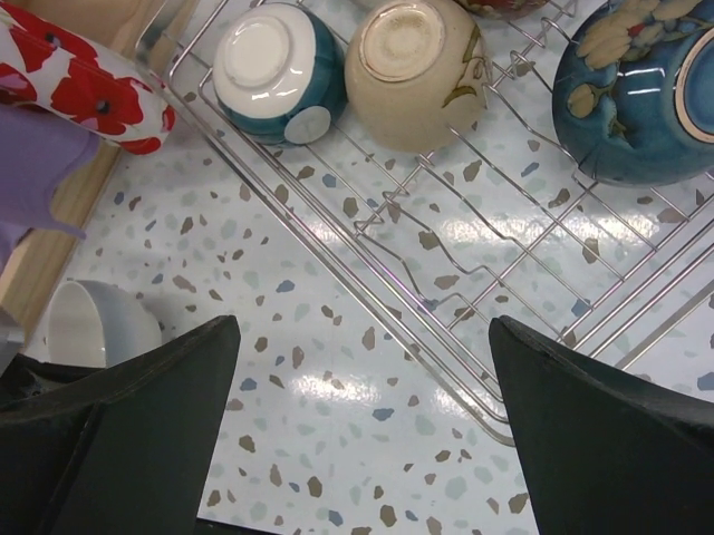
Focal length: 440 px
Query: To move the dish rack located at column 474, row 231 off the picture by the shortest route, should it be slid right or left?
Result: right
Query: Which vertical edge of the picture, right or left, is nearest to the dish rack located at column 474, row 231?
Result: right
